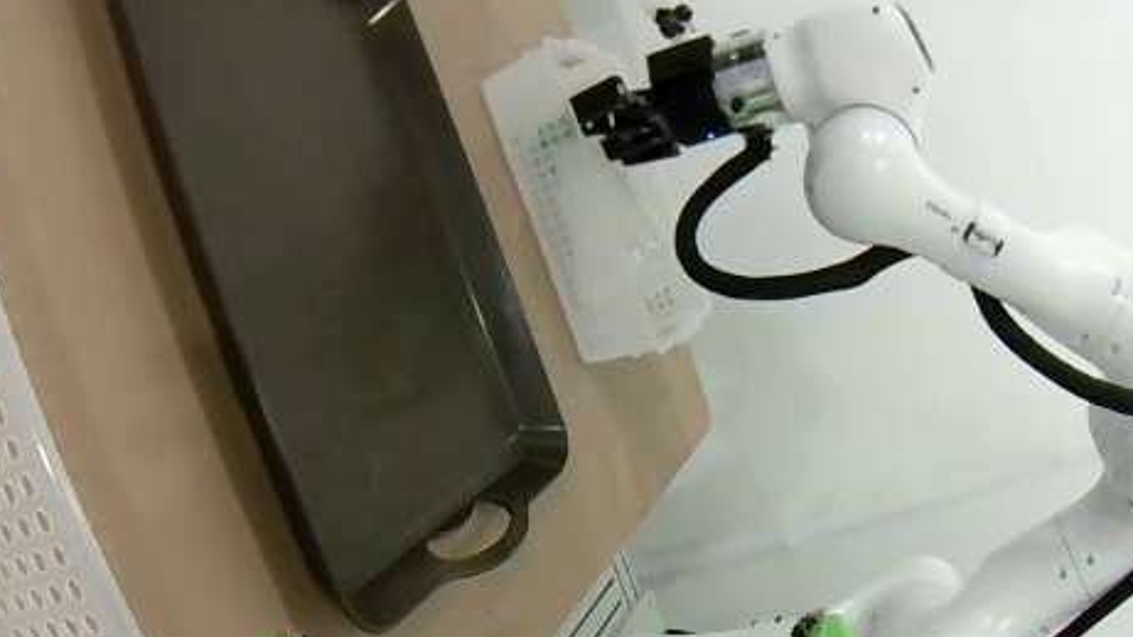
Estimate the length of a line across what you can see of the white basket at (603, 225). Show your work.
Actual size ≈ 27.5 cm
Edges: (537, 49), (653, 349)
Size in pixels = √((653 − 537)² + (349 − 49)²) = 322 px
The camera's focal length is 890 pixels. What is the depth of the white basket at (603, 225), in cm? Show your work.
Depth = focal length × actual size ÷ size in pixels = 890 × 27.5 ÷ 322 = 76.0 cm
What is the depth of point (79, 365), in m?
0.34
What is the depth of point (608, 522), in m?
0.75
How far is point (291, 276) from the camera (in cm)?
47.1
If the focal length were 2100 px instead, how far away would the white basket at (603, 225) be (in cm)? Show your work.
Depth = focal length × actual size ÷ size in pixels = 2100 × 27.5 ÷ 322 = 179.3 cm
